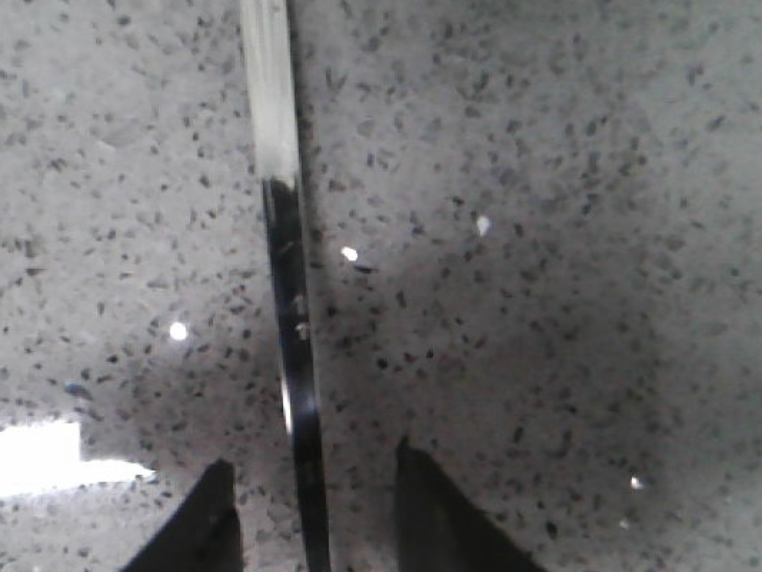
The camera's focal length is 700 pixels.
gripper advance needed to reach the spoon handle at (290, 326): 3.3 cm
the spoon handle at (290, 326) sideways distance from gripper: 0.6 cm to the left
